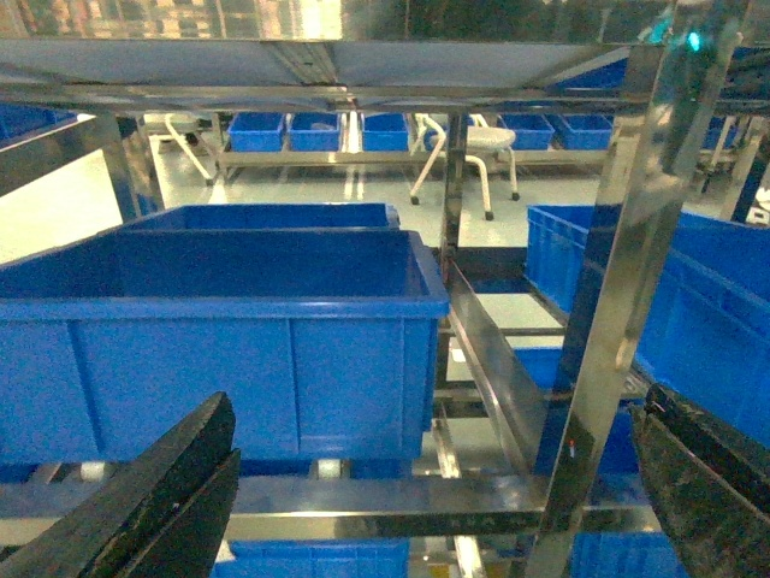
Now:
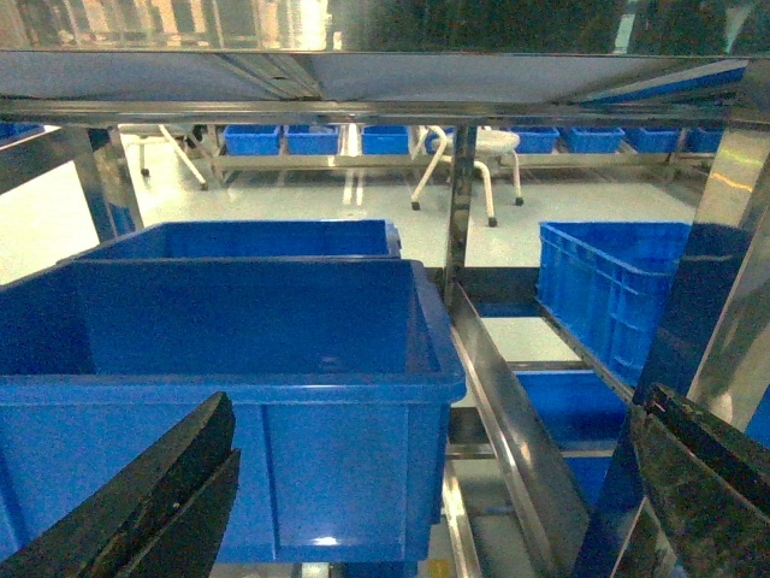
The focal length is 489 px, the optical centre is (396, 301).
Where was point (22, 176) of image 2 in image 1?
[62, 158]
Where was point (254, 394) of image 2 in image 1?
[280, 310]
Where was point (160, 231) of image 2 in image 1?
[180, 212]
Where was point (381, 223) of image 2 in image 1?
[382, 205]
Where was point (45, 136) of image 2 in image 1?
[78, 125]
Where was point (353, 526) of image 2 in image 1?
[359, 425]
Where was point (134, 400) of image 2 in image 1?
[190, 312]
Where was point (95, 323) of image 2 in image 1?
[131, 284]
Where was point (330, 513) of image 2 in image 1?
[341, 413]
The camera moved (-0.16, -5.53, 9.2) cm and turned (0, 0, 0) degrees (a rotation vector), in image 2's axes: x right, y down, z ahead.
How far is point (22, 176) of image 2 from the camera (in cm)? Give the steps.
In image 1: (62, 158)
Lens distortion: small
Corrected for the turn = (62, 158) rotated by (0, 0, 0) degrees = (62, 158)
Parallax in x = 62 − 22 = 40 px
Pixels from centre = 62 − 396 = -334 px
Depth = (focal length × move right − pixels from centre × move ahead) ÷ parallax = (489 × (-0.16) − (-334) × 9.2) ÷ 40 = (-78.24 − (-3072.8)) ÷ 40 = 2994.56 ÷ 40 = 74.9 cm
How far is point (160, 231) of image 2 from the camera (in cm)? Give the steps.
In image 1: (180, 212)
Lens distortion: small
Corrected for the turn = (180, 212) rotated by (0, 0, 0) degrees = (180, 212)
Parallax in x = 180 − 160 = 20 px
Pixels from centre = 180 − 396 = -216 px
Depth = (focal length × move right − pixels from centre × move ahead) ÷ parallax = (489 × (-0.16) − (-216) × 9.2) ÷ 20 = (-78.24 − (-1987.2)) ÷ 20 = 1908.96 ÷ 20 = 95.4 cm
